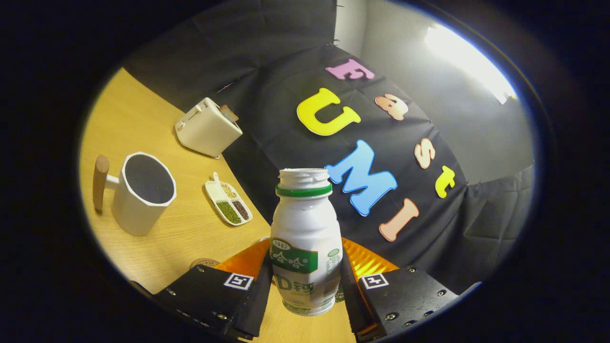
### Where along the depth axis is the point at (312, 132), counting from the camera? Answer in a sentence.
Relative to the camera, the point at (312, 132) sits at a depth of 34.2 inches.

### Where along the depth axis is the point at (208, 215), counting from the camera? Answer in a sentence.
Relative to the camera, the point at (208, 215) sits at a depth of 13.5 inches.

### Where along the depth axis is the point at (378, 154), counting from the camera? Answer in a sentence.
Relative to the camera, the point at (378, 154) sits at a depth of 33.7 inches.

